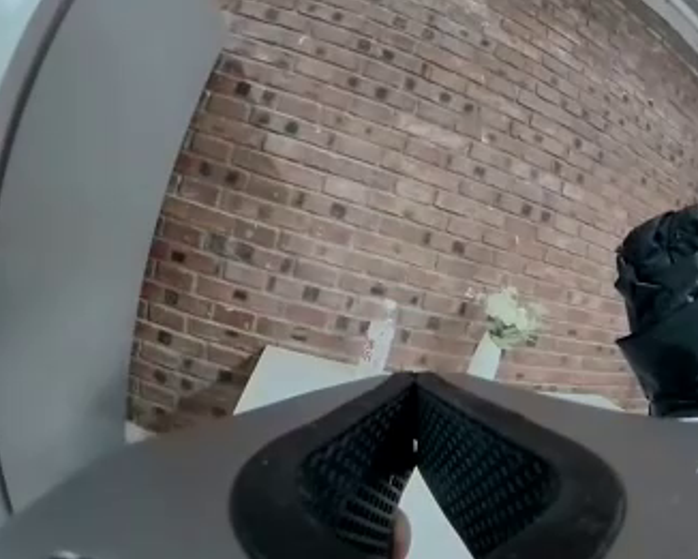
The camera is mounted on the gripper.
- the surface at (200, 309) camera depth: 0.856 meters.
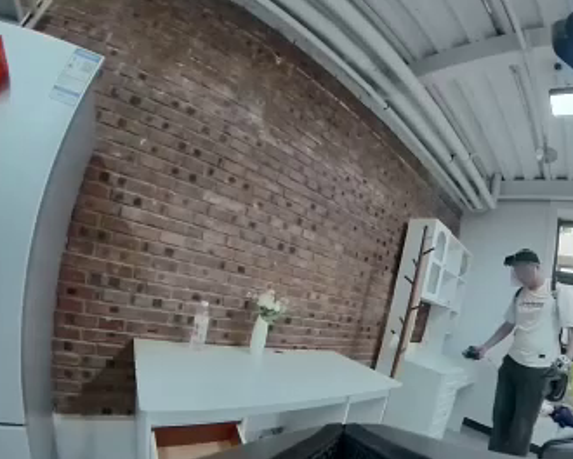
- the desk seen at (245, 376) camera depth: 0.913 meters.
